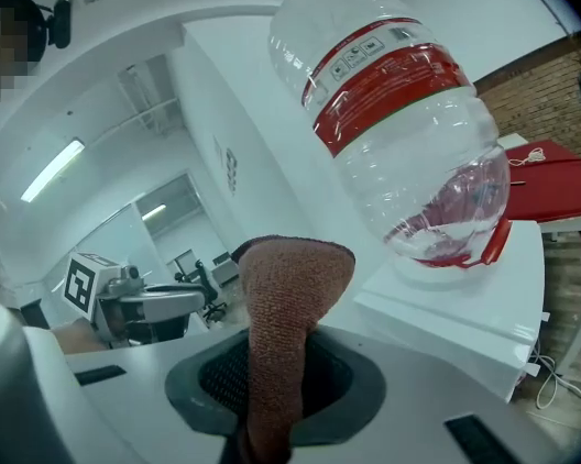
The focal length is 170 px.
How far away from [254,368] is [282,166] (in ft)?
1.562

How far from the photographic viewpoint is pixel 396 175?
16.3cm

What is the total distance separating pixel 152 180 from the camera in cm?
193.9

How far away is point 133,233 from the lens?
176.9cm

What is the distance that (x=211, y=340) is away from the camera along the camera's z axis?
0.225 feet

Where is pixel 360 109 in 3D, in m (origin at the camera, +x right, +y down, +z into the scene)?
(0.075, -0.130, 0.149)

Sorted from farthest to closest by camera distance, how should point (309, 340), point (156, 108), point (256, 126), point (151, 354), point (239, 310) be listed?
point (239, 310) → point (156, 108) → point (256, 126) → point (309, 340) → point (151, 354)

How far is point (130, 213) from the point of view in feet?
5.824

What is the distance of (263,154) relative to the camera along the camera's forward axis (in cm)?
52.3

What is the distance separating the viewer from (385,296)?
24.7 centimetres

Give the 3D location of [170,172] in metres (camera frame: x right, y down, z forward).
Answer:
(-1.749, -0.905, 2.026)

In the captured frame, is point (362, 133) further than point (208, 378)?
Yes

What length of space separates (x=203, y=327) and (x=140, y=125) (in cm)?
316.6

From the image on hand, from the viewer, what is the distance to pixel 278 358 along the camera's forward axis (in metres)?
0.067

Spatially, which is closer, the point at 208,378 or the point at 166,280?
the point at 208,378

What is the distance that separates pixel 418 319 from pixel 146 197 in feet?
9.941

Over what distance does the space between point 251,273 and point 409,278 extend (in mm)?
273

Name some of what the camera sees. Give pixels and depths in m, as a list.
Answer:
- cloth (286, 321): 0.076 m
- bottle (407, 123): 0.127 m
